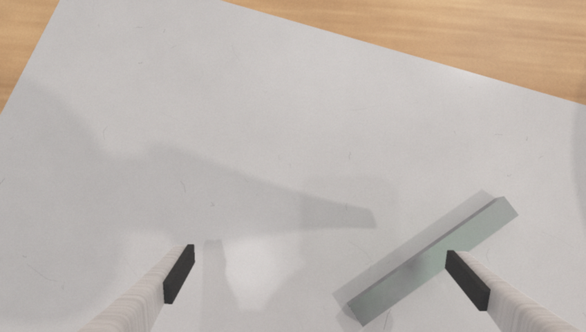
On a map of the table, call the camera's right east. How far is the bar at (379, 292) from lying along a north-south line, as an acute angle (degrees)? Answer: 58 degrees
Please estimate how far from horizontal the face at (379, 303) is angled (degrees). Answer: 0 degrees
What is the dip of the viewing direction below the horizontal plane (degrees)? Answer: 78 degrees
